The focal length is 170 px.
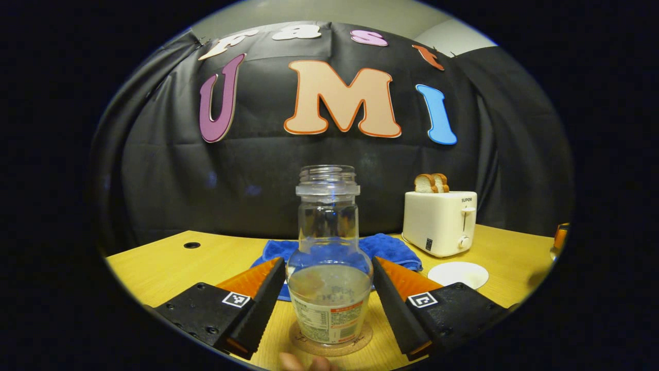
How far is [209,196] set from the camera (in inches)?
16.26

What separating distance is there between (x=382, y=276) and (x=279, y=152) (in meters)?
0.400

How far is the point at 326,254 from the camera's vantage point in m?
0.096

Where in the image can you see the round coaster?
(330, 349)

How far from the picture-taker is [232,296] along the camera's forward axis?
60mm

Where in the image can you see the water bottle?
(329,257)

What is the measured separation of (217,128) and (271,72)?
0.262m

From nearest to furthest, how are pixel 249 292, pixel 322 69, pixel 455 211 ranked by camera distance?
pixel 249 292
pixel 455 211
pixel 322 69

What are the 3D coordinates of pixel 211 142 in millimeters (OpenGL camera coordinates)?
(-358, 151, -390)

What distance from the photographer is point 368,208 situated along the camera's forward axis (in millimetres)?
458

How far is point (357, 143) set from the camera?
0.436 metres

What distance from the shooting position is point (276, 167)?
1.381ft

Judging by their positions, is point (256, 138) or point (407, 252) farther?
point (256, 138)

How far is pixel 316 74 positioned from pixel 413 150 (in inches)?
16.23

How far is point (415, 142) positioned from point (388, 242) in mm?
376

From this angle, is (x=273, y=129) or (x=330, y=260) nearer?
(x=330, y=260)

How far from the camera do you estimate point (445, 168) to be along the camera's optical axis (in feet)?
1.553

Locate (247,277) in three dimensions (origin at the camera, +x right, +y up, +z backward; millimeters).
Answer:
(-60, -76, -94)

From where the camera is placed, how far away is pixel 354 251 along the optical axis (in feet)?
0.341
